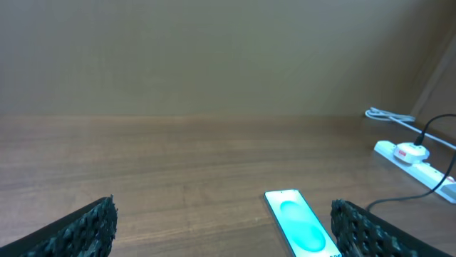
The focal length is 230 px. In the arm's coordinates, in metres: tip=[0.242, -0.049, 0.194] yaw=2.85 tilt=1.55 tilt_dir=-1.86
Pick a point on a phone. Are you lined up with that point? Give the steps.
Phone: at (309, 240)
Going straight down, the gripper lands: below the picture
Gap right in the picture ≈ 0.149 m
Gap up in the picture ≈ 0.155 m
Picture right, in the arm's axes = (cos(yaw), sin(yaw)) = (cos(2.85), sin(2.85)) = (-0.958, 0.287)
Picture up, in the arm's axes = (-sin(yaw), cos(yaw)) = (-0.287, -0.958)
Move = gap right × picture right + gap up × picture up = 0.149 × (-0.958, 0.287) + 0.155 × (-0.287, -0.958) = (-0.187, -0.106) m
Goal = tip + move = (0.242, -0.049) + (-0.187, -0.106) = (0.055, -0.155) m
Length of the move = √((-0.187)² + (-0.106)²) = 0.215 m
Lined up (within 0.02 m)? 0.215 ≥ 0.02, so no
